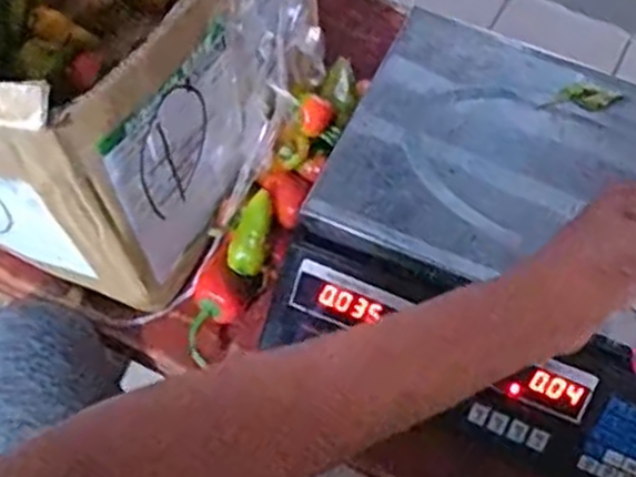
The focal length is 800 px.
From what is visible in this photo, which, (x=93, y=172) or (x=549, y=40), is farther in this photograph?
(x=549, y=40)

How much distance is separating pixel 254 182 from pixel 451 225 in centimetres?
16.8

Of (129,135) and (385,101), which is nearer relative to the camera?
(129,135)

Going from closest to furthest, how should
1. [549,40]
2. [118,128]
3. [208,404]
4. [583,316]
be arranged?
[208,404] < [583,316] < [118,128] < [549,40]

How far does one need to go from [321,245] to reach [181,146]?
12.6 cm

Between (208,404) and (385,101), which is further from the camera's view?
(385,101)

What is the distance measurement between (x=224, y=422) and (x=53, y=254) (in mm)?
325

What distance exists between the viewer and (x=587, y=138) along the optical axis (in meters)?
0.622

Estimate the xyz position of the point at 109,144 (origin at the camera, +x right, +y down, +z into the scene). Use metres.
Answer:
(-0.127, -0.058, 0.513)

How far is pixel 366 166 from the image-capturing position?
615 millimetres

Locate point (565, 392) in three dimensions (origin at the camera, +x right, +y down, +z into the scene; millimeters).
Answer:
(186, 114, 583)

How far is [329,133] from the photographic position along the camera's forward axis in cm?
67.6

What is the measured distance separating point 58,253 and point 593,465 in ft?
1.409

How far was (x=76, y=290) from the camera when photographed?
2.260ft

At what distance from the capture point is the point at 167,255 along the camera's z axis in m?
0.664

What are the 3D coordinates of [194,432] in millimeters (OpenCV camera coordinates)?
(-49, 80, 342)

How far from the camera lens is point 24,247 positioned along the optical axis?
2.050ft

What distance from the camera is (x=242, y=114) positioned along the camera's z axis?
2.133 ft

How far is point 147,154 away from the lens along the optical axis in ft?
1.834

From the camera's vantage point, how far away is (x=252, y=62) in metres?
0.626

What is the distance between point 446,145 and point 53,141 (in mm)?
290

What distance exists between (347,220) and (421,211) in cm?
5.5

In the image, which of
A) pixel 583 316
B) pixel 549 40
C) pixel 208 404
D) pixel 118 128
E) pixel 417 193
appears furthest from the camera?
pixel 549 40
